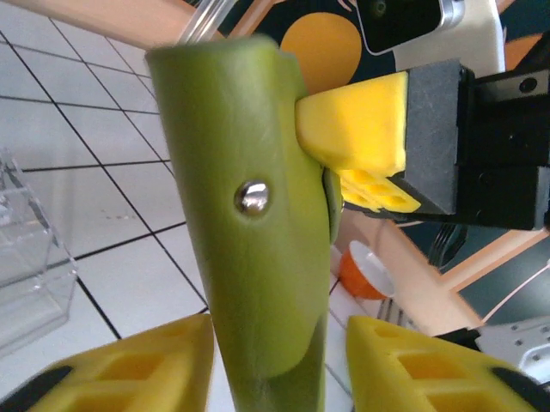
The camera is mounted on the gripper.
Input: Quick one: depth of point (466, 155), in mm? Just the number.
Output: 142
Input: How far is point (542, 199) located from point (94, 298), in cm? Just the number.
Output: 29.8
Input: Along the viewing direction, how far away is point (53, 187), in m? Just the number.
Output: 0.318
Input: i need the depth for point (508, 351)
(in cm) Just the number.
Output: 34.6
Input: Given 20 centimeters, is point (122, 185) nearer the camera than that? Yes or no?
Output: no
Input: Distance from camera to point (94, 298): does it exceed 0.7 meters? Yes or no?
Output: no
